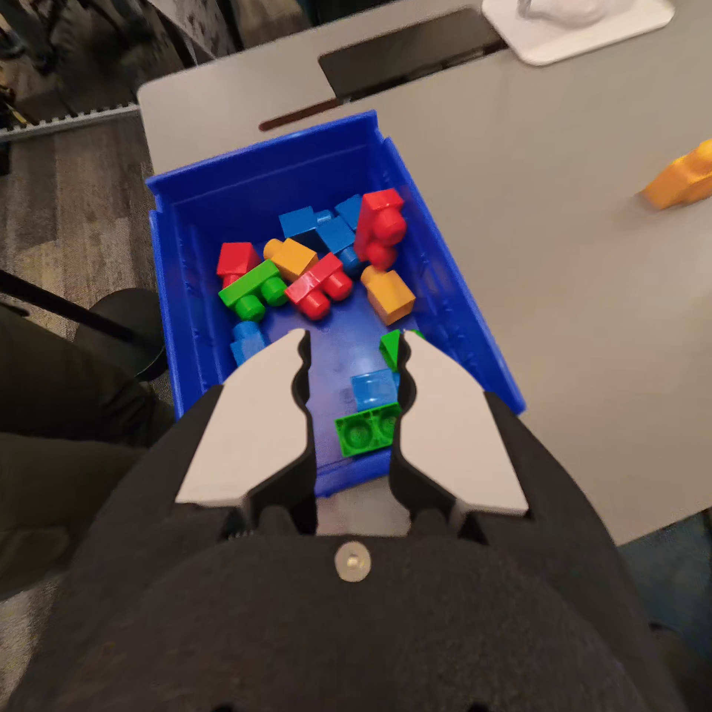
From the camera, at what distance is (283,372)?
9.8 centimetres

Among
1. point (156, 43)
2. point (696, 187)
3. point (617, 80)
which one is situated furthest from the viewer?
point (156, 43)

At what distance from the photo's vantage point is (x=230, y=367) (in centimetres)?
27.7

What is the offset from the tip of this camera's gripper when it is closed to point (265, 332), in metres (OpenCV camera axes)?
(-0.096, -0.015, 0.176)

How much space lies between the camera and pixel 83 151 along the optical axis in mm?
1497

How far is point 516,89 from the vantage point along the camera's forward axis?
1.312 ft

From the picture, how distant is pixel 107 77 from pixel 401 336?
254.9 centimetres

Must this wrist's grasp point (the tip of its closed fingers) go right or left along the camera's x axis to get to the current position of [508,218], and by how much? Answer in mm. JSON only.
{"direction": "right", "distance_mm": 176}

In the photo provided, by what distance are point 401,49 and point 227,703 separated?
0.641m

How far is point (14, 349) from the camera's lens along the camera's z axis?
0.360m

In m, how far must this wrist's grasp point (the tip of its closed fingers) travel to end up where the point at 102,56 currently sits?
2.699

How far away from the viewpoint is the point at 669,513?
250mm

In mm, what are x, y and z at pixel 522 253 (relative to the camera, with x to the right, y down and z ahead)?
(183, -113, 329)

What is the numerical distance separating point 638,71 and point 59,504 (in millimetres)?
869

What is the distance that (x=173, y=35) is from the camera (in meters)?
1.337

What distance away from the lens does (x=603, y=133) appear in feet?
1.211

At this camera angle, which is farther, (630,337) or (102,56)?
(102,56)

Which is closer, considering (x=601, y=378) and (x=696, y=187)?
(x=601, y=378)

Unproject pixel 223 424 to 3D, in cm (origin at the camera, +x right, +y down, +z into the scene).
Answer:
(-3.5, 1.8, 7.9)

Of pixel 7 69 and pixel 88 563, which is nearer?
pixel 88 563

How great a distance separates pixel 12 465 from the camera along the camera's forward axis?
0.287 metres

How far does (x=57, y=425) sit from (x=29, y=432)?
0.112 ft

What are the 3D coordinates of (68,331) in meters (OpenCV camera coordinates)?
(-1.151, -0.097, 1.194)

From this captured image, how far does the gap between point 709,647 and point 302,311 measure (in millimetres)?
594

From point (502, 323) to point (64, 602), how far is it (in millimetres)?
335

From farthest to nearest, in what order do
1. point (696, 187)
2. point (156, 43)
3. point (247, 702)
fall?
point (156, 43) > point (696, 187) > point (247, 702)

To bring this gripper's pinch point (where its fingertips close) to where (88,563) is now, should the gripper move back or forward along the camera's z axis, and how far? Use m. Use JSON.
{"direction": "back", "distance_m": 0.092}
